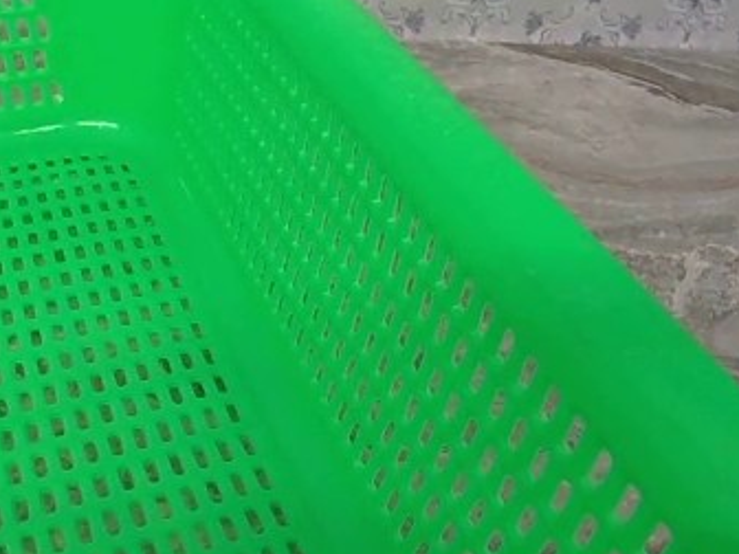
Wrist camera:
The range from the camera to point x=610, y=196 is 33.9 cm.
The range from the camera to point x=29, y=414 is 22.8 cm.
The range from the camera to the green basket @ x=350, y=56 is 20.9 cm.
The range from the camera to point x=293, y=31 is 22.5 cm.
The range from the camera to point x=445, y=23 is 45.3 cm.
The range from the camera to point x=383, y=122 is 19.3 cm.
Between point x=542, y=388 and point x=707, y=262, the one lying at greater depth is point x=707, y=262.
